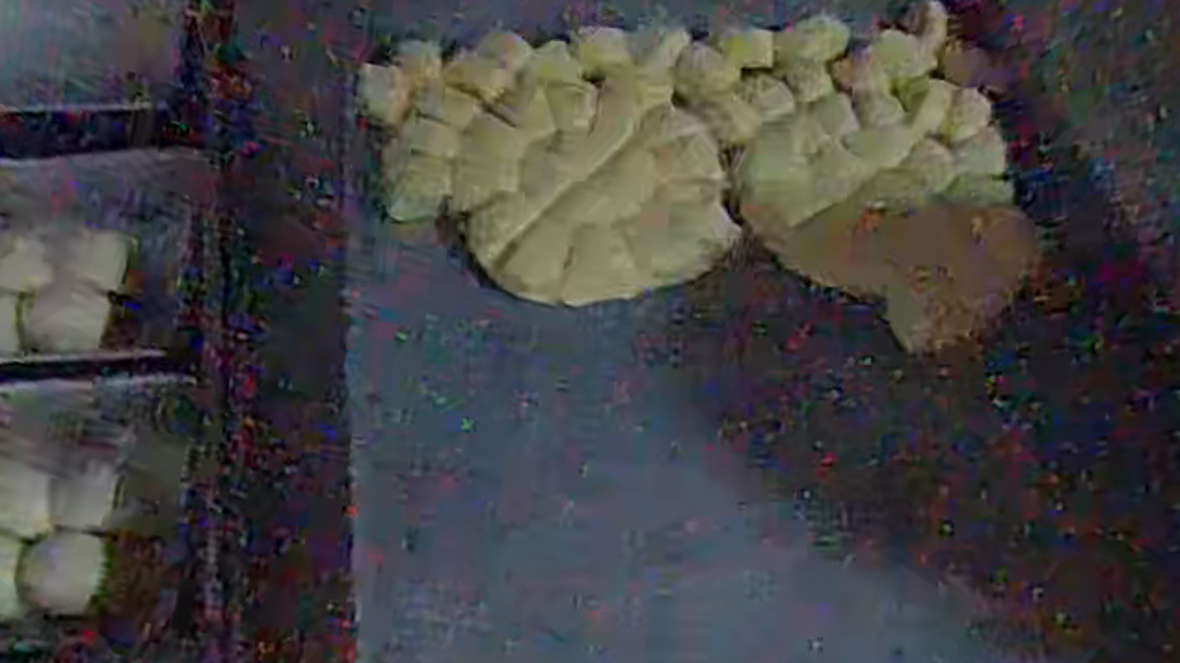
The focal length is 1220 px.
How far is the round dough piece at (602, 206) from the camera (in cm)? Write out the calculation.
Opposite edges: (511, 294), (698, 119)
True size ≈ 14.6 cm
Size in the image = √((698 - 511)² + (294 - 119)²) = 256 px
Distance = focal length × true size / size in the image = 1220 × 14.6 / 256 = 69.6 cm
